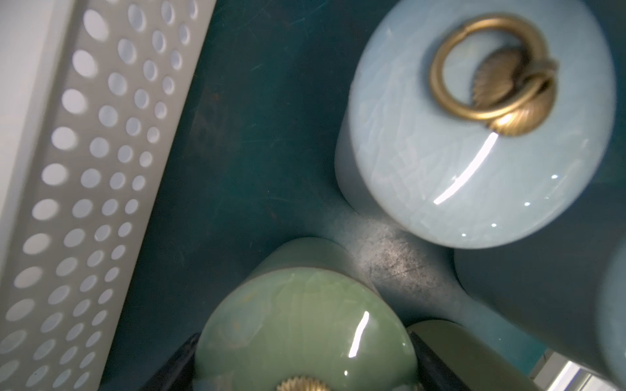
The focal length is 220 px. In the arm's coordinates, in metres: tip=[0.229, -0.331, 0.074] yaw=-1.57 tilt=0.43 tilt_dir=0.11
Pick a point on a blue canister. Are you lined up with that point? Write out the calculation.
Blue canister: pixel (474, 135)
Spot straight below the gripper: (313, 281)
Offset right in the image ≈ 0.047 m
Offset up in the image ≈ 0.071 m
Image right, in the arm's axes = (cos(yaw), sin(yaw)) = (cos(-1.57), sin(-1.57)) = (0.001, -1.000)
Image up, in the arm's axes = (-sin(yaw), cos(yaw)) = (1.000, 0.001)
Move = offset right · image right + offset up · image up = 0.047 · (0.001, -1.000) + 0.071 · (1.000, 0.001) = (0.071, -0.047) m
New position = tip + move = (0.229, -0.331) + (0.071, -0.047) = (0.300, -0.378) m
Length of the move = √(0.071² + (-0.047)²) = 0.085 m
Lined up (within 0.02 m)? 0.085 ≥ 0.02, so no
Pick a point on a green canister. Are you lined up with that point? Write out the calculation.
Green canister: pixel (298, 321)
Spot straight below the gripper: (313, 281)
Offset right in the image ≈ -0.002 m
Offset up in the image ≈ 0.020 m (measured parallel to the ground, though from here the point appears below the landing spot)
Image right, in the arm's axes = (cos(yaw), sin(yaw)) = (cos(-1.57), sin(-1.57)) = (0.001, -1.000)
Image up, in the arm's axes = (-sin(yaw), cos(yaw)) = (1.000, 0.001)
Move = offset right · image right + offset up · image up = -0.002 · (0.001, -1.000) + 0.020 · (1.000, 0.001) = (0.020, 0.002) m
New position = tip + move = (0.229, -0.331) + (0.020, 0.002) = (0.249, -0.329) m
Length of the move = √(0.020² + 0.002²) = 0.02010 m
Lined up (within 0.02 m)? 0.02010 ≥ 0.02, so no
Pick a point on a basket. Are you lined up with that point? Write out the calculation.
Basket: pixel (102, 162)
Spot straight below the gripper: (313, 281)
Offset right in the image ≈ -0.093 m
Offset up in the image ≈ 0.071 m
Image right, in the arm's axes = (cos(yaw), sin(yaw)) = (cos(-1.57), sin(-1.57)) = (0.001, -1.000)
Image up, in the arm's axes = (-sin(yaw), cos(yaw)) = (1.000, 0.001)
Move = offset right · image right + offset up · image up = -0.093 · (0.001, -1.000) + 0.071 · (1.000, 0.001) = (0.071, 0.093) m
New position = tip + move = (0.229, -0.331) + (0.071, 0.093) = (0.300, -0.238) m
Length of the move = √(0.071² + 0.093²) = 0.117 m
Lined up (within 0.02 m)? 0.117 ≥ 0.02, so no
